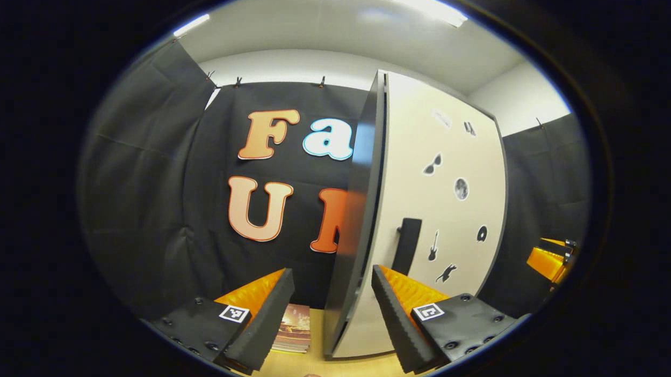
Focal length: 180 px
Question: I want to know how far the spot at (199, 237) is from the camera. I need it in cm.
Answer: Approximately 62.7 centimeters

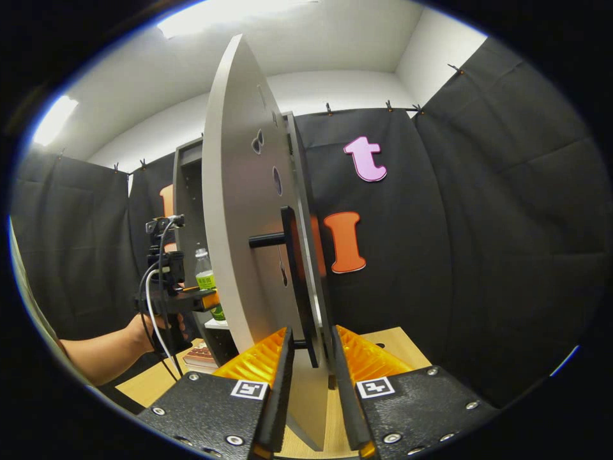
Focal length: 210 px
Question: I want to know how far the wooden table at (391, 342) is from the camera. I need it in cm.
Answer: Approximately 70.3 centimeters

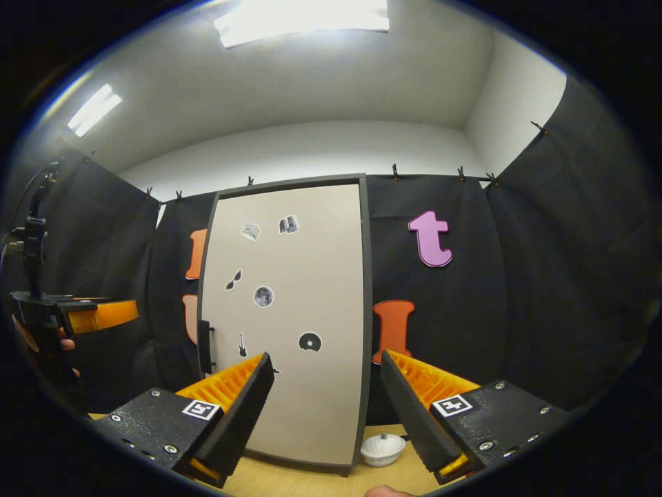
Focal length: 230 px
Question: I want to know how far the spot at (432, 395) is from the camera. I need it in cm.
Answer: Approximately 7.6 centimeters

